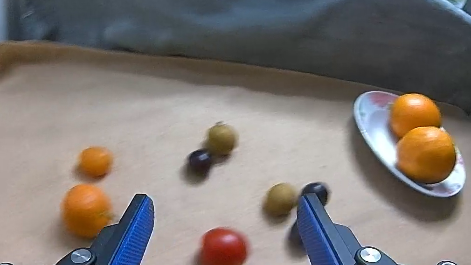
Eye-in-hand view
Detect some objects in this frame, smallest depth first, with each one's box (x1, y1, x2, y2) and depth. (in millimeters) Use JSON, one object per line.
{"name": "orange fruit", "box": [62, 184, 112, 238], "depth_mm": 165}
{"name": "orange fruit", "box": [78, 146, 113, 178], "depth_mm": 211}
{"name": "brown round fruit", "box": [263, 183, 298, 216], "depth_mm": 217}
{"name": "dark purple grape", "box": [301, 182, 329, 206], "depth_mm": 228}
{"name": "dark purple grape", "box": [187, 149, 212, 175], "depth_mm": 234}
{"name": "orange fruit", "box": [397, 126, 456, 184], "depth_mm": 237}
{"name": "brown round fruit", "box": [205, 123, 238, 156], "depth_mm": 253}
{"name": "orange fruit", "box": [389, 93, 442, 138], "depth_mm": 302}
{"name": "white plate", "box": [353, 91, 466, 198], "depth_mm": 341}

